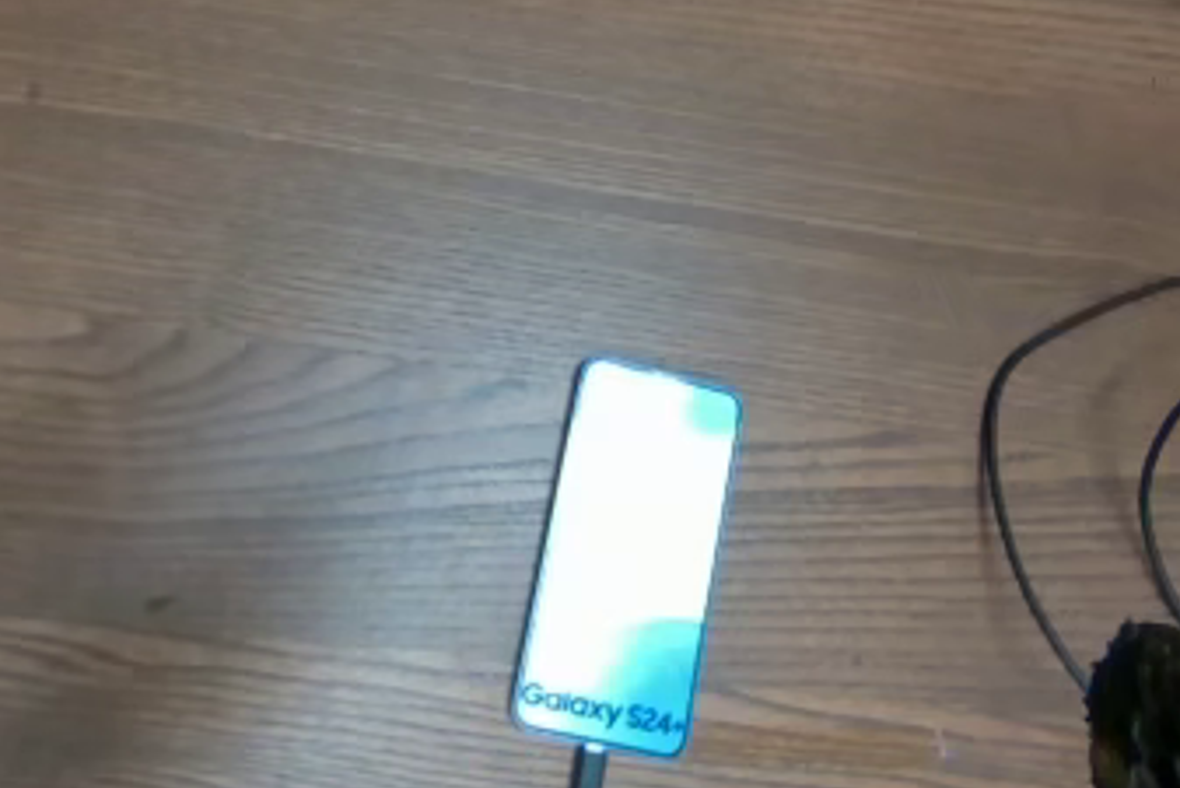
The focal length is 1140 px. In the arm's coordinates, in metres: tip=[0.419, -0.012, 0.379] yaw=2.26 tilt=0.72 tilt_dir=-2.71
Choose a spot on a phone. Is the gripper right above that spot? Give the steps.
Phone: pixel (646, 478)
Going straight down, the gripper lands at: (261, 589)
Gap right in the image ≈ 0.162 m
Gap up in the image ≈ 0.047 m
Image right, in the arm's axes = (cos(yaw), sin(yaw)) = (cos(2.26), sin(2.26)) = (-0.636, 0.772)
Image up, in the arm's axes = (-sin(yaw), cos(yaw)) = (-0.772, -0.636)
Move = gap right · image right + gap up · image up = 0.162 · (-0.636, 0.772) + 0.047 · (-0.772, -0.636) = (-0.139, 0.095) m
Goal = tip + move = (0.419, -0.012) + (-0.139, 0.095) = (0.280, 0.083) m
Distance to move = √((-0.139)² + 0.095²) = 0.168 m
Lined up (within 0.02 m)? 0.168 ≥ 0.02, so no
